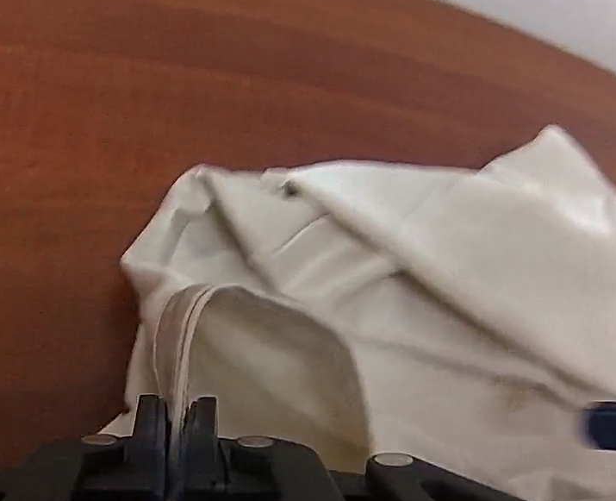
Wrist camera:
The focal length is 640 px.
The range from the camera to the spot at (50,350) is 219 millimeters.
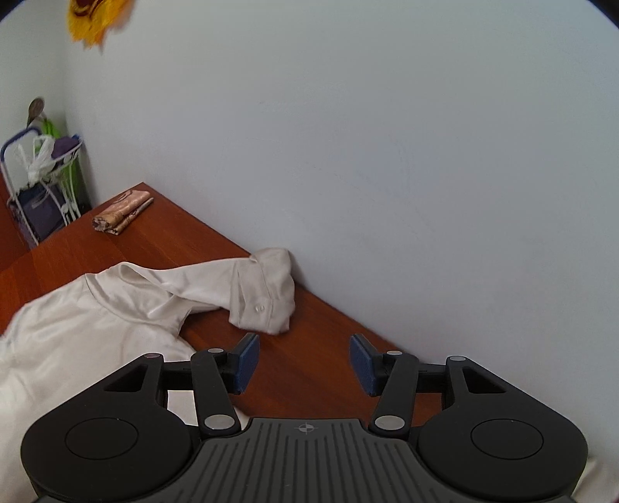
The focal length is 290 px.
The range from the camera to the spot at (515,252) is 216 millimeters.
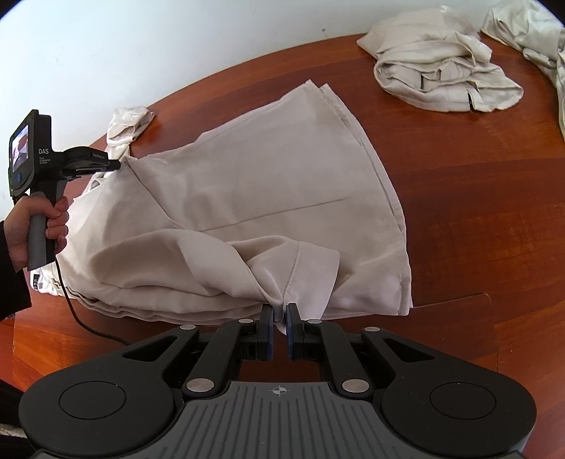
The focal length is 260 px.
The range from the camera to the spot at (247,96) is 370 millimeters.
